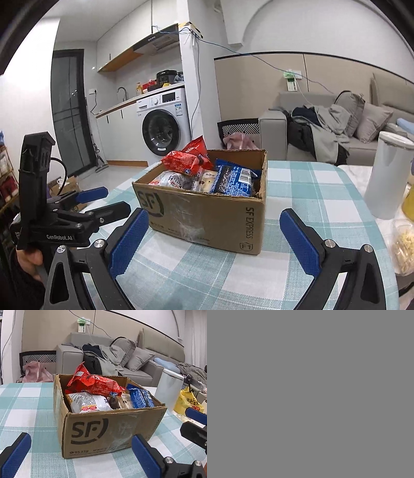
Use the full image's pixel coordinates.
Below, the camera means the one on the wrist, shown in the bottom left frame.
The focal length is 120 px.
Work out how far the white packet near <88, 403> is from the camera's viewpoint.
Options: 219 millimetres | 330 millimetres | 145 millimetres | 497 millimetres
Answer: 219 millimetres
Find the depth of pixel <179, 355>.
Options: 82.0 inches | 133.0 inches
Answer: 133.0 inches
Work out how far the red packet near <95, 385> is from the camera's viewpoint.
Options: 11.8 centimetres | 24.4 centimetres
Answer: 24.4 centimetres
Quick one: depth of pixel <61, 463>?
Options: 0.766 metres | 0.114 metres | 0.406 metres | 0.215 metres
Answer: 0.215 metres
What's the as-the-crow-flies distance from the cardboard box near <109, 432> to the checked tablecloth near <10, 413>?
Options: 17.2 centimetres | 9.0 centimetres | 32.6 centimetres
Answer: 32.6 centimetres
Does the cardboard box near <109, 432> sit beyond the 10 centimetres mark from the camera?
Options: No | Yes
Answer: Yes
